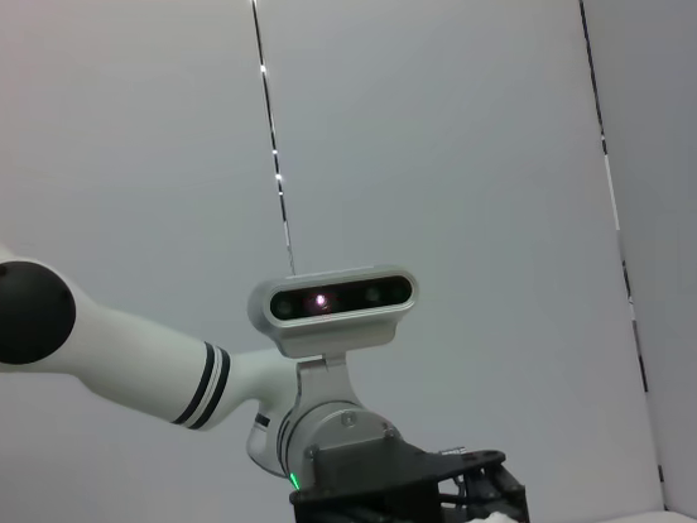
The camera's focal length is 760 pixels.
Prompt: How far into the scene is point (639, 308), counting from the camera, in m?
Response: 0.947 metres.

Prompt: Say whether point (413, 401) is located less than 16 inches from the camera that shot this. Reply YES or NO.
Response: NO.

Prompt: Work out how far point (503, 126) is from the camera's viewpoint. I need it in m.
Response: 0.963 metres.

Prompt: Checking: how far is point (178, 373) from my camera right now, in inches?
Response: 20.2 inches.

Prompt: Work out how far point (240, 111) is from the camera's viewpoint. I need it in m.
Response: 0.909 metres.

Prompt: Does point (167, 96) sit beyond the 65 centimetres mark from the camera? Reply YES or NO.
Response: YES.

